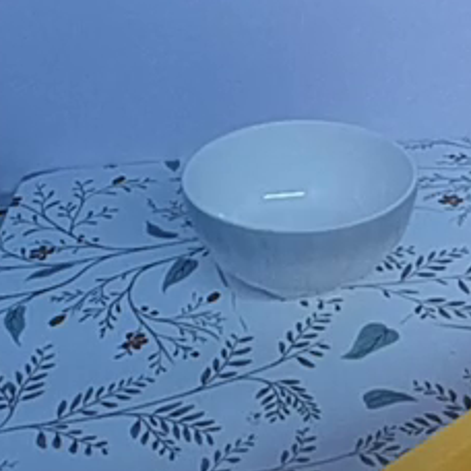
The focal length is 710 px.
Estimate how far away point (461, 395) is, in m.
0.293
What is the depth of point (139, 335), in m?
0.348
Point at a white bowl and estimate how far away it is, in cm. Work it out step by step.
Pixel: (300, 203)
Opposite edges: (198, 235), (414, 171)
Size in the image = √((414 − 198)² + (235 − 171)²) = 225 px
True size ≈ 11.5 cm
Distance from the camera = focal length × true size ÷ size in the image = 710 × 11.5 ÷ 225 = 36.3 cm
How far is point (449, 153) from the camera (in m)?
0.491
